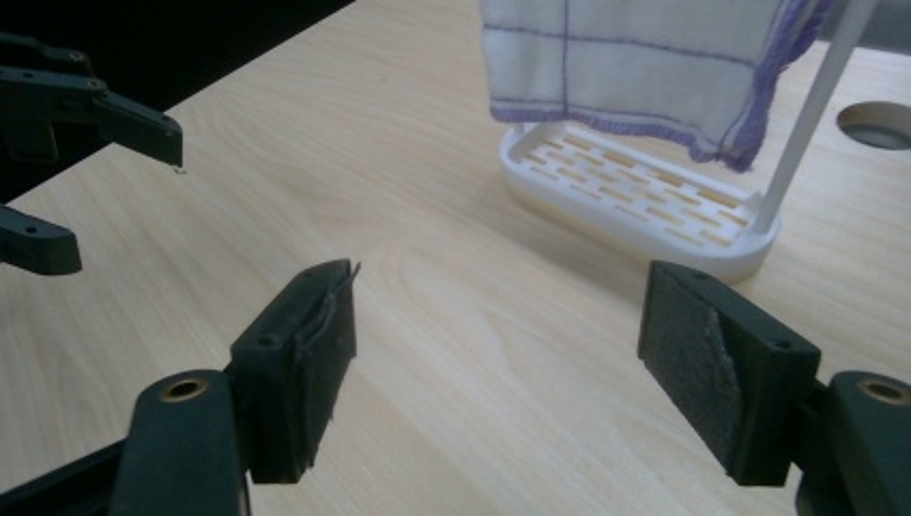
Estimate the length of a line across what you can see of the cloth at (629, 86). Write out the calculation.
Actual span ~ 11.5 cm
Edges: (488, 86), (774, 86)
Span in the image = 774 - 488 = 286 px
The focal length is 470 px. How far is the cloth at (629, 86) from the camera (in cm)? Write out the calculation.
Distance from the camera = focal length * actual span / span in the image = 470 * 11.5 / 286 = 18.9 cm
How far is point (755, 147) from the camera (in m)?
0.18
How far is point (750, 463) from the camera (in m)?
0.07
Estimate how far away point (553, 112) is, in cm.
22.7
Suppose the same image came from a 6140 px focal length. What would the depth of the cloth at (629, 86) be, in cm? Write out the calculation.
Distance from the camera = focal length * actual span / span in the image = 6140 * 11.5 / 286 = 246.9 cm
